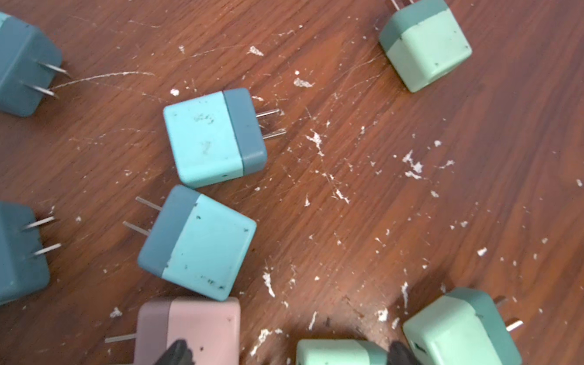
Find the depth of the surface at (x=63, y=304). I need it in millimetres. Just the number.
144

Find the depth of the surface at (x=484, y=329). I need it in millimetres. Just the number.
159

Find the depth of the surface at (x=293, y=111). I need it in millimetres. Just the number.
187

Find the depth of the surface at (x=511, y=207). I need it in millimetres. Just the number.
207

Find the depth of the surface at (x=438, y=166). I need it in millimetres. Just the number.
201

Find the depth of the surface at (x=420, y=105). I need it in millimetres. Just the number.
207

